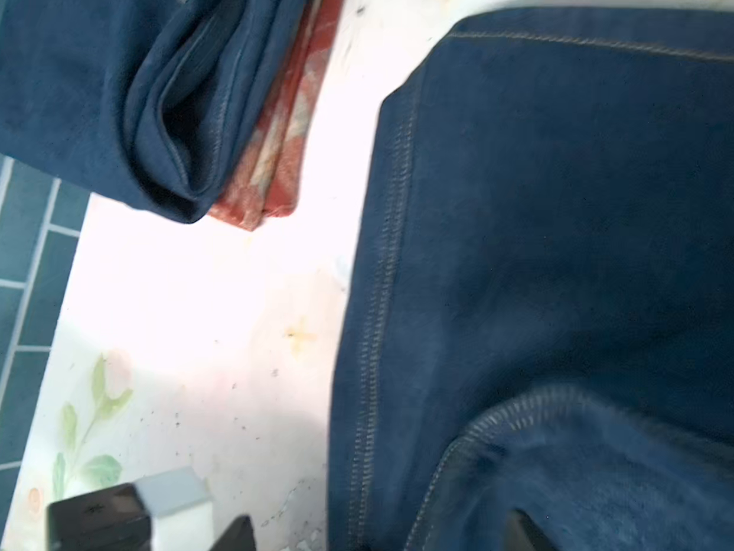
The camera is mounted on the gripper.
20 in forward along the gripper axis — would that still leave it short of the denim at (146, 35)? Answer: nope
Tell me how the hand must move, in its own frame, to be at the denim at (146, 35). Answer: left 12.6 cm, up 11.3 cm, forward 20.5 cm
